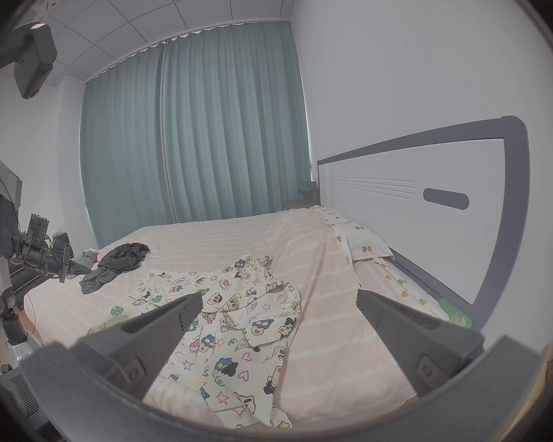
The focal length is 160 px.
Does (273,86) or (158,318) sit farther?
(273,86)

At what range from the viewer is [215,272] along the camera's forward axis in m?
0.591

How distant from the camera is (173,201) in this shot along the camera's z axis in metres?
1.726

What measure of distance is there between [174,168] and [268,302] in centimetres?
188.3

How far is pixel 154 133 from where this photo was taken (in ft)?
4.857

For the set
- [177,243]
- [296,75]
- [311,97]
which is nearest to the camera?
[177,243]

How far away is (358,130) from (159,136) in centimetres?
209.0

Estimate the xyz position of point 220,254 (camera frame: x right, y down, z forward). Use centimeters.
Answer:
(-28.1, 16.9, 78.7)

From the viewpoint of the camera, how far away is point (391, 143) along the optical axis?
0.488 meters

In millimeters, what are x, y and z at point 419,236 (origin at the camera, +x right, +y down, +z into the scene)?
(462, 55, 417)

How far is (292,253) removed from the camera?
1.999 ft

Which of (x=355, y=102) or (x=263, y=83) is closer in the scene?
(x=355, y=102)

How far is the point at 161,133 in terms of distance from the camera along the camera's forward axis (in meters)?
1.515

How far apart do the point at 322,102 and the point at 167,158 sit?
1.740 meters

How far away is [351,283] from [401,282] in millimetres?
172

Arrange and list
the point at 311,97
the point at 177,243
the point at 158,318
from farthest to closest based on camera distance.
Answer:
the point at 311,97 > the point at 177,243 > the point at 158,318

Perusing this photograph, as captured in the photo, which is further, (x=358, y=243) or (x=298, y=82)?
(x=298, y=82)

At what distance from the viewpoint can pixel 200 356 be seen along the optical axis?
0.882 feet

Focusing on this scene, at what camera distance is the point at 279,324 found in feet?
1.092

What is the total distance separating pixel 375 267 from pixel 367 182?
0.406 m

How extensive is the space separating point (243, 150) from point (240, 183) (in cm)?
37.7

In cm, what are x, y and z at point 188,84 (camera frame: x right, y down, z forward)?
(-104.7, -160.5, 138.2)

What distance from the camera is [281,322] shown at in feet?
1.101
